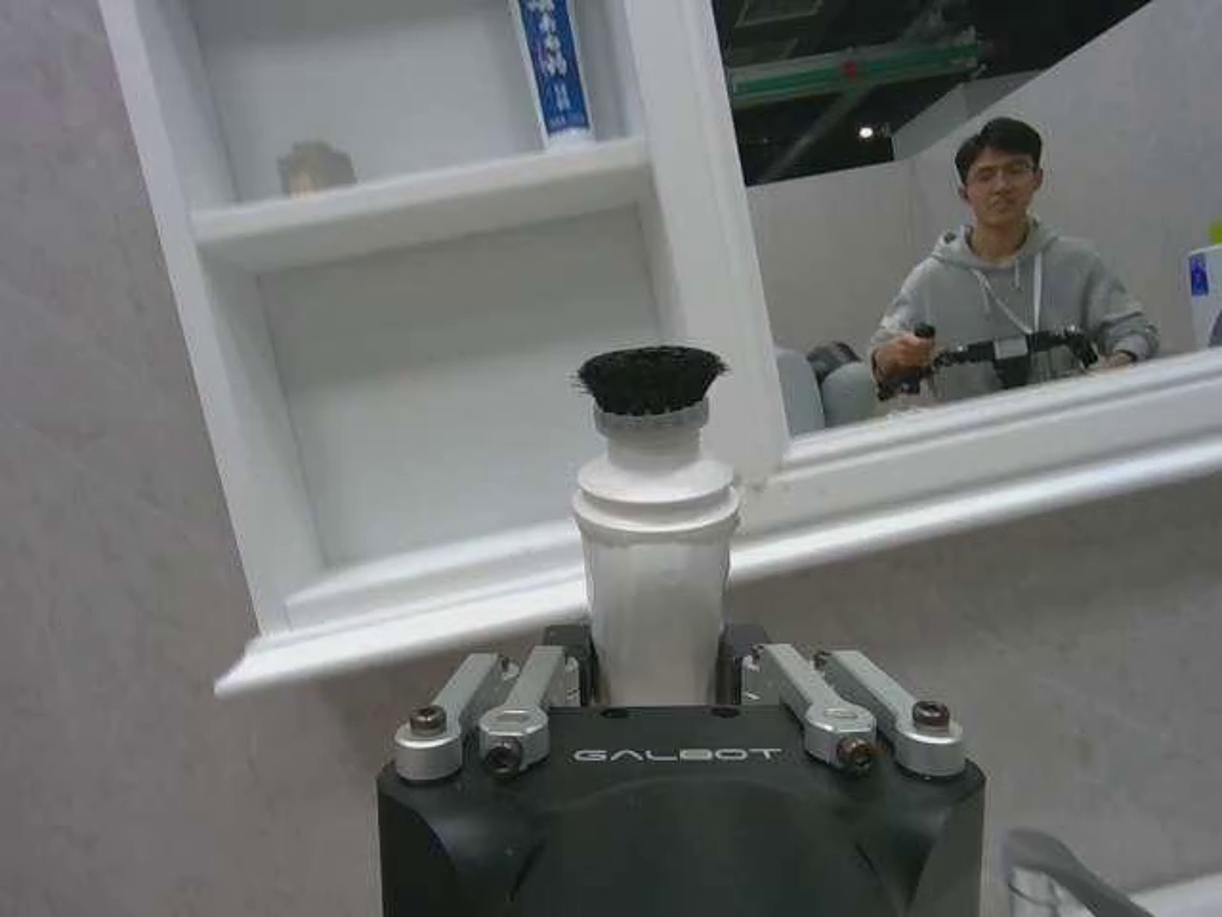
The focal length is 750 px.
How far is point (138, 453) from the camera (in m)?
0.518
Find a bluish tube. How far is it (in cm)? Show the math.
Pixel: (562, 96)
Edges: (531, 74), (580, 64)
Size in the image = √((580 − 531)² + (74 − 64)²) = 50 px
Physical size ≈ 3.1 cm
Depth = focal length × physical size / size in the image = 750 × 3.1 / 50 = 46.5 cm
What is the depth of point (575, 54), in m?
0.465
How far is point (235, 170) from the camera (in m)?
0.495
